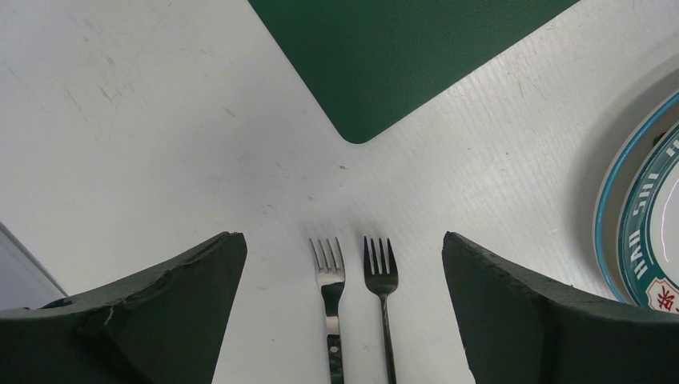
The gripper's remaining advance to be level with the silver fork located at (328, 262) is 6.4 cm.
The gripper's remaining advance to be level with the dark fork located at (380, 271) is 5.6 cm.
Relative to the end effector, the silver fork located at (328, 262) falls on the left.
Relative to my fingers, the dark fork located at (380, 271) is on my right.
